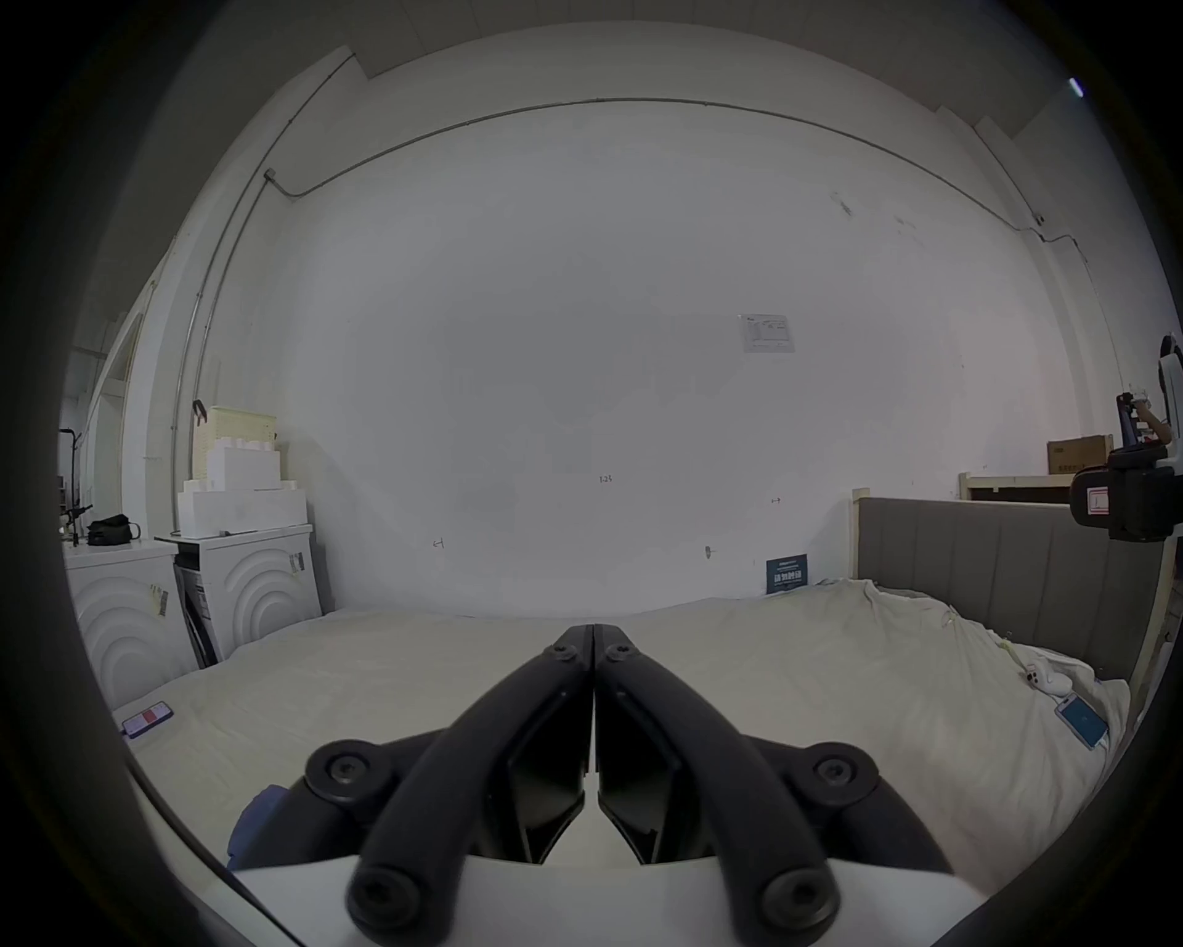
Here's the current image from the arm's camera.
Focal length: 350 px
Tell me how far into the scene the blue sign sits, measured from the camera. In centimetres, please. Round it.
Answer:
114
